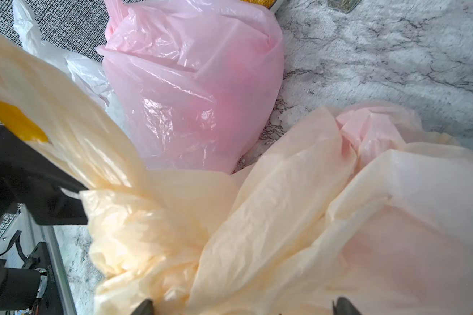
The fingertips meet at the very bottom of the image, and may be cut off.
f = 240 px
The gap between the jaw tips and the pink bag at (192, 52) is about 0.26 metres.
